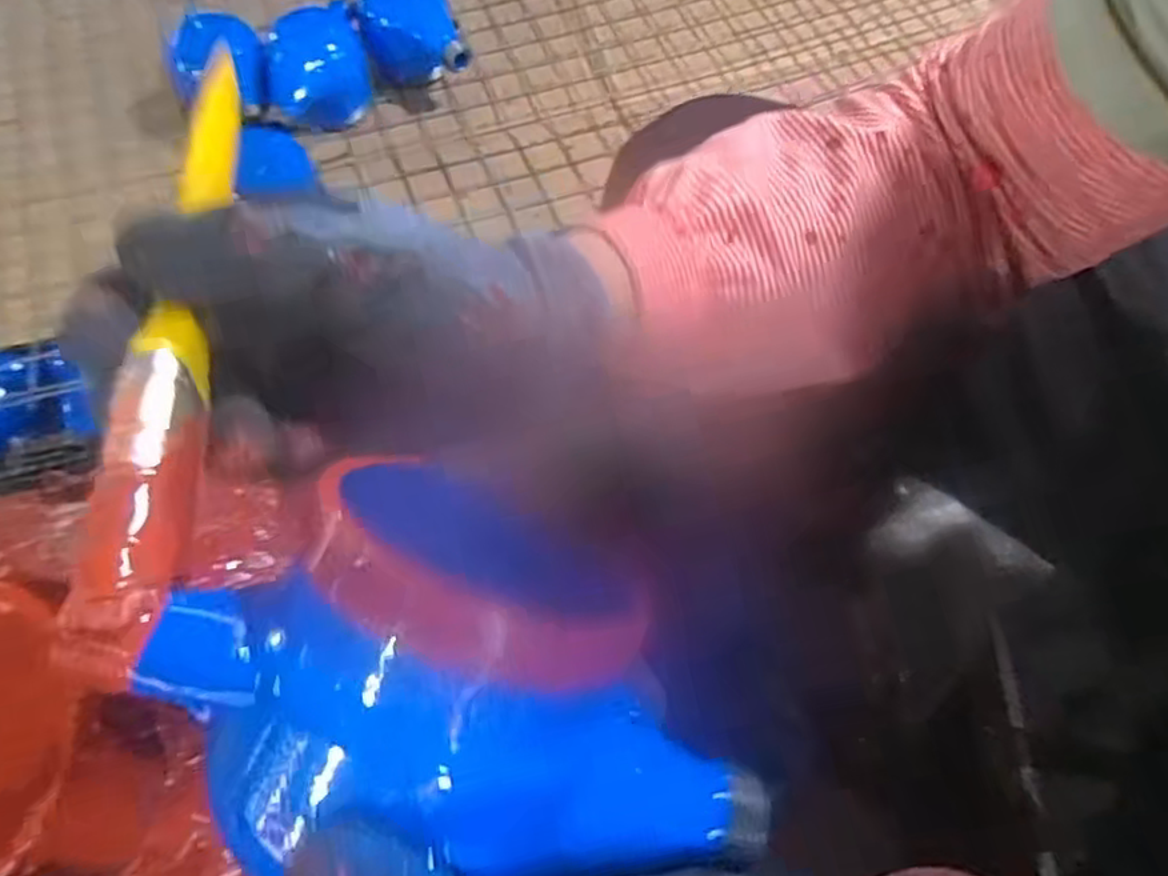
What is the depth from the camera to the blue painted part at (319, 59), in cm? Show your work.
Edge pixels: (319, 4), (319, 131)
Real size across the view ≈ 11.7 cm
Size in the image = 131 − 4 = 127 px
Focal length ≈ 820 px
Depth = focal length × real size / size in the image = 820 × 11.7 / 127 = 75.5 cm
